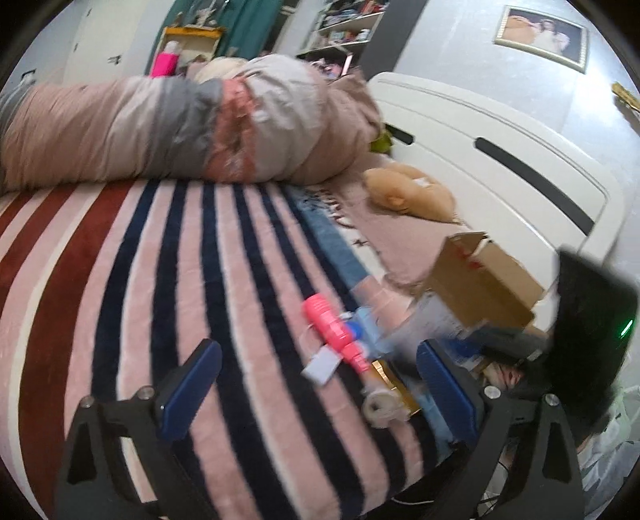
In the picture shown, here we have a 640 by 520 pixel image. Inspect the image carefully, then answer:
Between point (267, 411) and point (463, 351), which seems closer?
point (463, 351)

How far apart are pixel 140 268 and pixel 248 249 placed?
0.596 ft

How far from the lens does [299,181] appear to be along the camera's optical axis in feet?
2.222

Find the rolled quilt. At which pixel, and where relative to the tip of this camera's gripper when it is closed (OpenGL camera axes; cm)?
(180, 128), offset (-29.0, 33.3, -25.8)

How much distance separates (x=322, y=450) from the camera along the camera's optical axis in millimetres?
194

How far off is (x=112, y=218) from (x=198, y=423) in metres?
0.377

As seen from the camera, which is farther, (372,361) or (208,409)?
(372,361)

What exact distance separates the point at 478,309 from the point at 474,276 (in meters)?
0.043

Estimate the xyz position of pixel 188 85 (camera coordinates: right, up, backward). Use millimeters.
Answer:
(-303, 430, -386)

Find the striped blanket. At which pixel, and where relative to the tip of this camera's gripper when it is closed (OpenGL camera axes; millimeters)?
(159, 280), offset (-210, 22, -144)

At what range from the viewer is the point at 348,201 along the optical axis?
26.22 inches

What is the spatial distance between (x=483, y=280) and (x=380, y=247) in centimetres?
28.7

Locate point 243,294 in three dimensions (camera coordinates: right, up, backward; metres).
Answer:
(-0.101, -0.032, -0.318)

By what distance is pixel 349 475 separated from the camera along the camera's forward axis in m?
0.179

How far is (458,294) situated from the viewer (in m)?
0.276

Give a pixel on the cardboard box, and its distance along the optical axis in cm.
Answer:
(480, 280), 24.3 cm

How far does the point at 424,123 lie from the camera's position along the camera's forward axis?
0.875 m

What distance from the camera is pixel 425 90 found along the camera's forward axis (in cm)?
85.2

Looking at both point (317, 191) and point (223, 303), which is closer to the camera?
point (223, 303)

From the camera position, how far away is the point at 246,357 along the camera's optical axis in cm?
24.9
